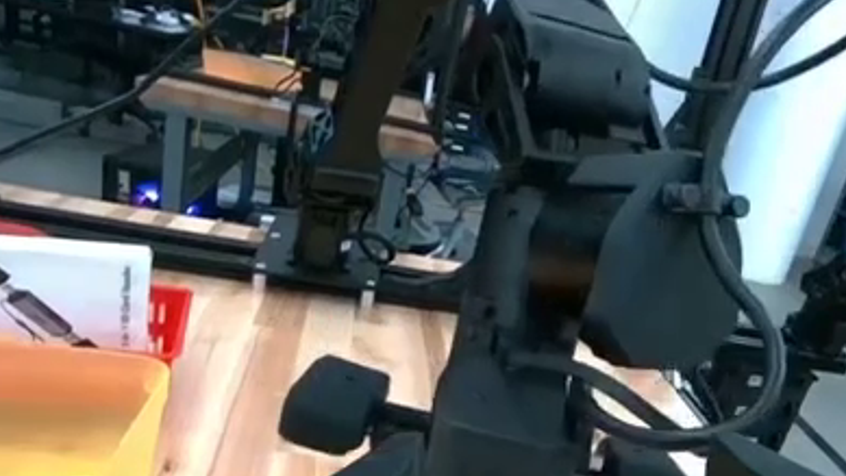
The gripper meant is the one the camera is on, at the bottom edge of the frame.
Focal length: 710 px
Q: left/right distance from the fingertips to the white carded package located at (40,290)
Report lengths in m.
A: Probably 0.290 metres to the left.
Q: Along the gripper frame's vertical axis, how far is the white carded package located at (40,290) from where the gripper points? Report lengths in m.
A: Move the gripper 0.057 metres down.
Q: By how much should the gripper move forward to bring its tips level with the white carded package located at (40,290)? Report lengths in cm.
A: Estimated 30.5 centimetres.
